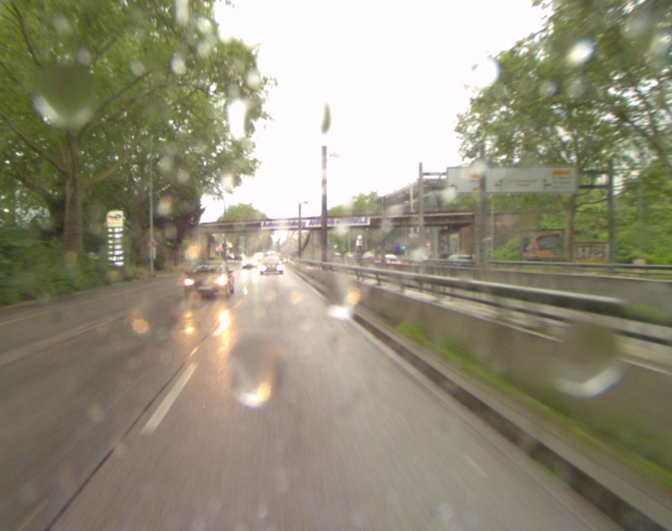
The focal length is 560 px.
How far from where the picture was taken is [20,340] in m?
10.3

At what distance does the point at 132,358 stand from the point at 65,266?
1745 cm

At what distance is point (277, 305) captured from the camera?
17.3 meters

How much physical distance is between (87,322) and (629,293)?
1506 centimetres

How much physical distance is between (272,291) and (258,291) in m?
0.61

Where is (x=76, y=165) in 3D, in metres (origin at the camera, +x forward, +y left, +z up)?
(23.91, 11.85, 4.52)

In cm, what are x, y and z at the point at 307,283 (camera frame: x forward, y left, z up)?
(2883, 168, -96)

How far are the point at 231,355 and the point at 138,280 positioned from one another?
24569mm

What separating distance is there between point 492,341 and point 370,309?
763 centimetres

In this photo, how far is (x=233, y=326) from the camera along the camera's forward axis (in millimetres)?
12984

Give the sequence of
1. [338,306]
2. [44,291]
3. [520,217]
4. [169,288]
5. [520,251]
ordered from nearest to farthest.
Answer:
1. [338,306]
2. [44,291]
3. [169,288]
4. [520,251]
5. [520,217]

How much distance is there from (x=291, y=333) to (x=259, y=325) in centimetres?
185

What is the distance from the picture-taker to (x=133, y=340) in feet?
37.1

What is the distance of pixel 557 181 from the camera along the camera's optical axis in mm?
39873

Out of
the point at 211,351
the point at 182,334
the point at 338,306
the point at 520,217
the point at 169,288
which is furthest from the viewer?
the point at 520,217

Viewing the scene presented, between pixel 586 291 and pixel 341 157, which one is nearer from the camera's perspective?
pixel 586 291

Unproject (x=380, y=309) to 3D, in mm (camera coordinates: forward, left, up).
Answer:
(12694, -896, -988)

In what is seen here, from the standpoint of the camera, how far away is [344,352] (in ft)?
30.4

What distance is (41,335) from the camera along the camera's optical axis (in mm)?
10974

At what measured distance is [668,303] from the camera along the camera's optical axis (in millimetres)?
15539

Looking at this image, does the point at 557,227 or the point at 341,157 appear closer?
the point at 341,157

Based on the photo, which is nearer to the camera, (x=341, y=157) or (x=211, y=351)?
(x=211, y=351)

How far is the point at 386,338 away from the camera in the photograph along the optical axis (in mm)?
9738
